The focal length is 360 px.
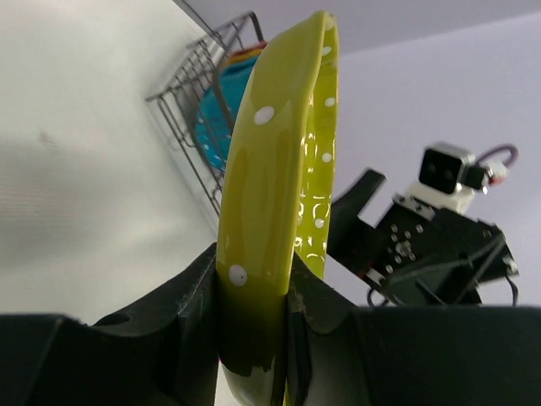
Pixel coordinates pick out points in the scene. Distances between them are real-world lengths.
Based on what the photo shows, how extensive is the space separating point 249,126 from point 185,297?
0.157ft

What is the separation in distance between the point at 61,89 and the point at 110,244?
153 millimetres

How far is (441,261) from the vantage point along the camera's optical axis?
0.899 ft

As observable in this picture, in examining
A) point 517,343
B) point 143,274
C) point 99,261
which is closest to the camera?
point 517,343

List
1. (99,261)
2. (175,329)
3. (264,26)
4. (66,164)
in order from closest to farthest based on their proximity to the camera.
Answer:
1. (175,329)
2. (66,164)
3. (99,261)
4. (264,26)

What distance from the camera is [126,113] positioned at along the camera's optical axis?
41.3 centimetres

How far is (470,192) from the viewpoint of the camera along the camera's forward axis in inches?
13.68

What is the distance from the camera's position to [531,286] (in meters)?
0.776

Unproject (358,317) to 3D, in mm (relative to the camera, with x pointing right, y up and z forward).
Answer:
(9, -12, 36)

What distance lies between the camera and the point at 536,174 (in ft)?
2.566

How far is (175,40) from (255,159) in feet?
1.713

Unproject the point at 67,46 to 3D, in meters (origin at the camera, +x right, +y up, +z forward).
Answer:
(-0.192, 0.148, 0.338)

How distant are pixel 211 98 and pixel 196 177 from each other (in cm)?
12.1

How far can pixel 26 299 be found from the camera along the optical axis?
26.9 centimetres

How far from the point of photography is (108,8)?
1.314ft

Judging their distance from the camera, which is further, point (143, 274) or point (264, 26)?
point (264, 26)

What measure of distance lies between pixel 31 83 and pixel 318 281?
0.314 meters

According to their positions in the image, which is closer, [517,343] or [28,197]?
[517,343]

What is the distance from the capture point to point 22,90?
28.7cm

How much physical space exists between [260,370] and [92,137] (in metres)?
0.328

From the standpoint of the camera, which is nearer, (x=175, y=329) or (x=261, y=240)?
(x=175, y=329)

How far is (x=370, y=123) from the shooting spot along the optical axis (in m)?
0.883

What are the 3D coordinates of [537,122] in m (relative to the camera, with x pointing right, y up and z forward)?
(0.581, 0.175, 0.783)
